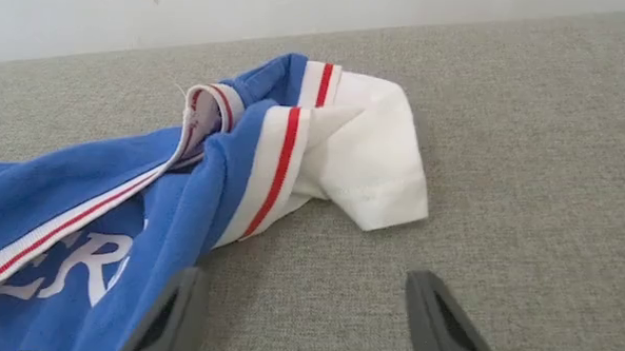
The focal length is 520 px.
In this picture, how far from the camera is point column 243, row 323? around 18.9 cm
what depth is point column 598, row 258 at around 19.7 cm
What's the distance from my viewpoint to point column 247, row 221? around 21.1 cm
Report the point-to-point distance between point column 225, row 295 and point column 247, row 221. around 3.1 cm
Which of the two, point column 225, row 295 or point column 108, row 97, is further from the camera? point column 108, row 97
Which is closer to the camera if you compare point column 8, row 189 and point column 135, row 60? point column 8, row 189
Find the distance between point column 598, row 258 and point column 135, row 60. around 32.4 cm
